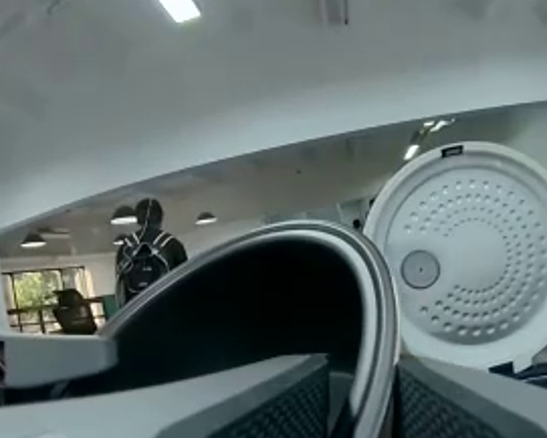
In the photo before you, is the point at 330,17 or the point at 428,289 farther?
the point at 330,17

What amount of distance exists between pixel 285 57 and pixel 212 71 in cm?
79.4

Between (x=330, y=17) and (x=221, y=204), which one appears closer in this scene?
(x=330, y=17)

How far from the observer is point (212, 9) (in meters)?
2.759

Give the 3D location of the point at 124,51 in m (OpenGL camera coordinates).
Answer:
(-1.845, 1.906, -3.356)

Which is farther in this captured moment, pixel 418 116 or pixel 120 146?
pixel 120 146

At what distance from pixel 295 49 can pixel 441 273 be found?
3.215m

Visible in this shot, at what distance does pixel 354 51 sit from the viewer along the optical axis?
9.175 ft

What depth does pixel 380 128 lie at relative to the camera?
2743 millimetres

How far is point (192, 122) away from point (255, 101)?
700 millimetres

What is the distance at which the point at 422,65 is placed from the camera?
2.593m

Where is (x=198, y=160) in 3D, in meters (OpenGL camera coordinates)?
(-0.771, 0.586, -3.172)

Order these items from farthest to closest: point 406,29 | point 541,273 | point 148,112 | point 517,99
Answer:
point 148,112, point 406,29, point 517,99, point 541,273

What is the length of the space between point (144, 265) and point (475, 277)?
5.731 feet

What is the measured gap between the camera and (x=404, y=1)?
2.527 metres

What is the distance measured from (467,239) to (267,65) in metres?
3.182

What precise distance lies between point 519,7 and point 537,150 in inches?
84.42

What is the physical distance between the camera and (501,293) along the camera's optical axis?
0.912ft

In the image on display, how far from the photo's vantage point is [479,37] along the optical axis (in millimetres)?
2417

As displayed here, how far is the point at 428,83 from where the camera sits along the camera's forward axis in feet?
8.429

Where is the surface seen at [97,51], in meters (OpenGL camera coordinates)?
(-2.053, 1.800, -3.138)

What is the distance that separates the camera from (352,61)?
2799 mm

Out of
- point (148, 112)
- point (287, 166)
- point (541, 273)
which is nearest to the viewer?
point (541, 273)
